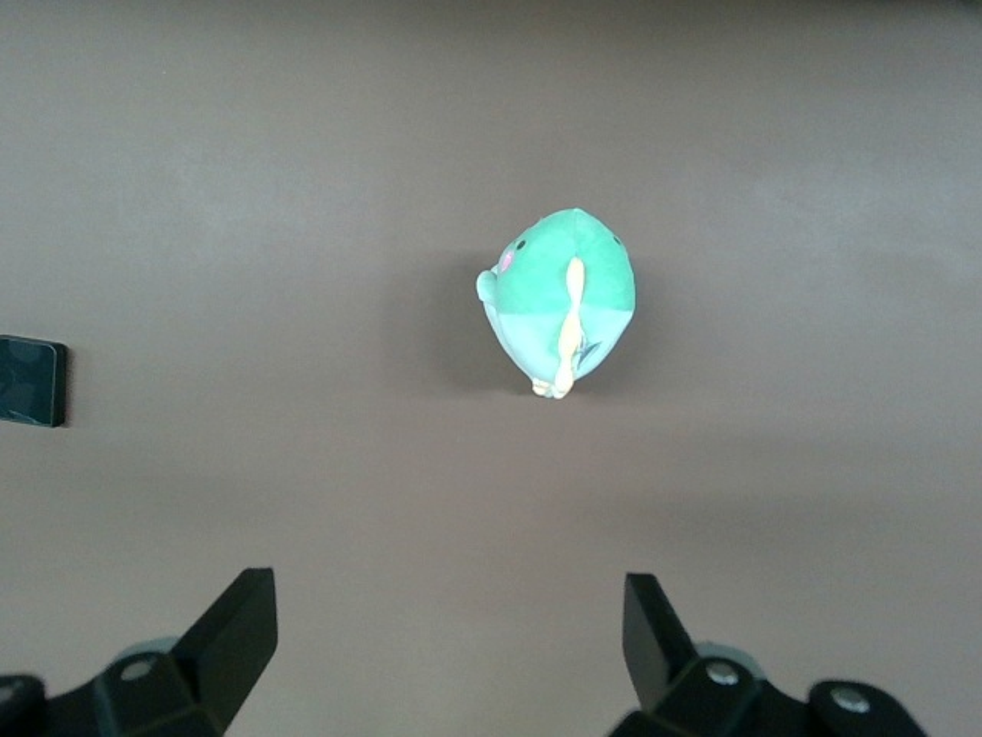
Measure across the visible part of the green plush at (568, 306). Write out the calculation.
True span ≈ 10.6 cm
Edges: (511, 242), (609, 352)
Span in pixels = √((609 - 511)² + (352 - 242)²) = 147 px
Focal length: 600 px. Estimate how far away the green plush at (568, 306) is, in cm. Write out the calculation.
Depth = focal length · true span / span in pixels = 600 · 10.6 / 147 = 43.3 cm
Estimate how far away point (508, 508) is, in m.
0.610
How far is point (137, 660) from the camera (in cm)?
12.1
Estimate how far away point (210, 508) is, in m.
0.614
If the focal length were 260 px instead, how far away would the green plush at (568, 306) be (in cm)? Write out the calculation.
Depth = focal length · true span / span in pixels = 260 · 10.6 / 147 = 18.7 cm
